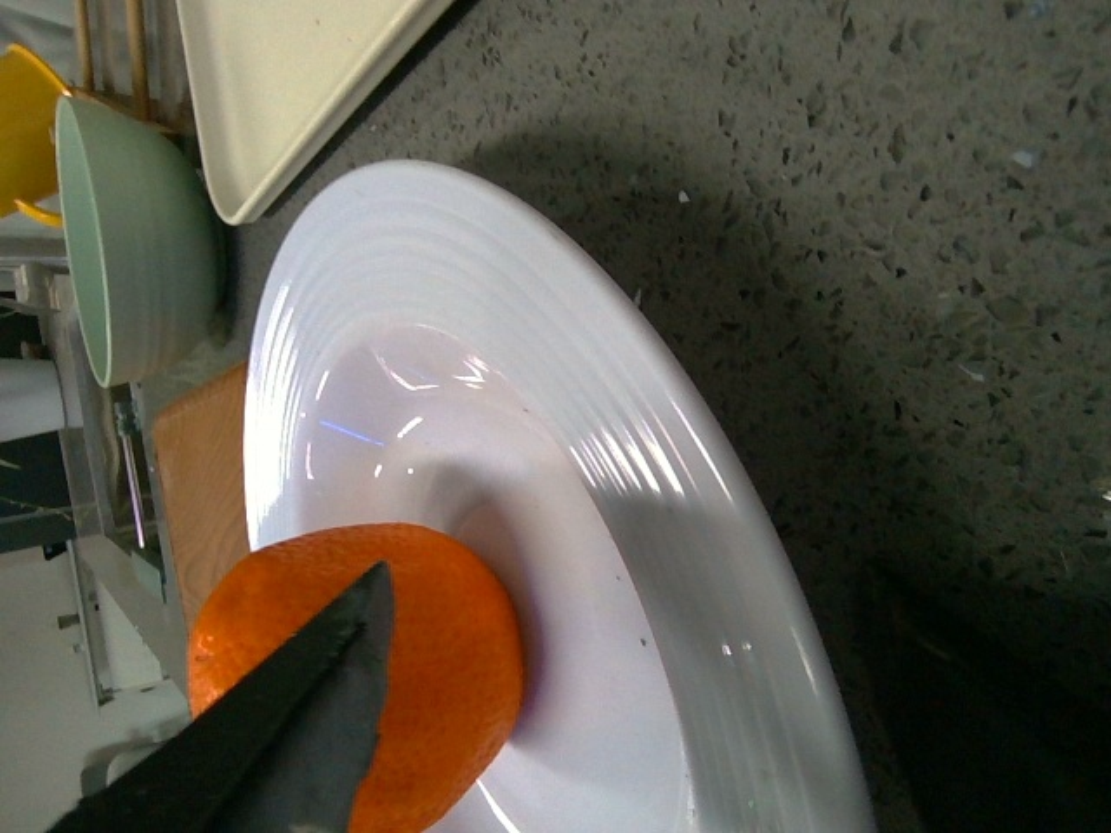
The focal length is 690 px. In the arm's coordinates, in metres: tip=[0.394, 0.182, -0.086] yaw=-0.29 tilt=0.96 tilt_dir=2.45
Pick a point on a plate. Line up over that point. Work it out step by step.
Plate: at (627, 563)
Where the gripper would land: (610, 579)
Offset right in the image ≈ 0.007 m
Offset up in the image ≈ 0.006 m
Image right, in the arm's axes = (cos(yaw), sin(yaw)) = (cos(-0.29), sin(-0.29)) = (0.958, -0.286)
Image up, in the arm's axes = (-sin(yaw), cos(yaw)) = (0.286, 0.958)
Move = offset right × image right + offset up × image up = 0.007 × (0.958, -0.286) + 0.006 × (0.286, 0.958) = (0.008, 0.004) m
Target = tip + move = (0.394, 0.182) + (0.008, 0.004) = (0.402, 0.186) m
Length of the move = √(0.008² + 0.004²) = 0.009 m
Lined up before the move (within 0.02 m)? 0.009 < 0.02, so yes
